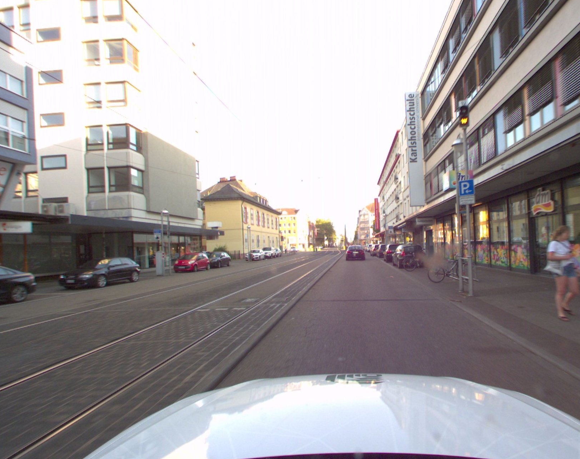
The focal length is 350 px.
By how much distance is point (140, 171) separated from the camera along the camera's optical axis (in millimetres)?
30327

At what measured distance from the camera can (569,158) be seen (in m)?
8.04

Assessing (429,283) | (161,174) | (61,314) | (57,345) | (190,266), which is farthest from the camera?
(161,174)

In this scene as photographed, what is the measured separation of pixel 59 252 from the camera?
2546cm

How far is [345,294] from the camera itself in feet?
34.8

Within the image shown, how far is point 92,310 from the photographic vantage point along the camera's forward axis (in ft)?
34.3

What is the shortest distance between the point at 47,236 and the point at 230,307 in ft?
66.9

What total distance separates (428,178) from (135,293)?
23.0 metres

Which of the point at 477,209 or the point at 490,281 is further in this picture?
the point at 477,209

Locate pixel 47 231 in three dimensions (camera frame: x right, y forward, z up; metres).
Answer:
(-14.79, 24.68, -0.22)

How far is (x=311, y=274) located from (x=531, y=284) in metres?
10.6

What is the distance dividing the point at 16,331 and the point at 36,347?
2.40m

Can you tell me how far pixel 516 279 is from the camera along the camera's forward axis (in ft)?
35.5

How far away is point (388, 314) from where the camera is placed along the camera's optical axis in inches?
287

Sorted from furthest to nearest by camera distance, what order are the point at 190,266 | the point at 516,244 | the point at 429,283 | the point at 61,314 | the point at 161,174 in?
1. the point at 161,174
2. the point at 190,266
3. the point at 516,244
4. the point at 429,283
5. the point at 61,314

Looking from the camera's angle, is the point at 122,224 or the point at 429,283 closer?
the point at 429,283

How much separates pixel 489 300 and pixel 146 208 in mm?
27915

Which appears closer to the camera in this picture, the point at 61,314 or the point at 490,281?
the point at 61,314

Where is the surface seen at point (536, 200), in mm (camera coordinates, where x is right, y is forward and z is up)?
(8729, 10942, 1013)

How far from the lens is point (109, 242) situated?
29135 millimetres

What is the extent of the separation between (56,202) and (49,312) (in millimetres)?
23148

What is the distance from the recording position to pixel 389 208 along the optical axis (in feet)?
194

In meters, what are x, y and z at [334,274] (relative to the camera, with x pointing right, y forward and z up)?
(2.40, 17.82, -2.35)
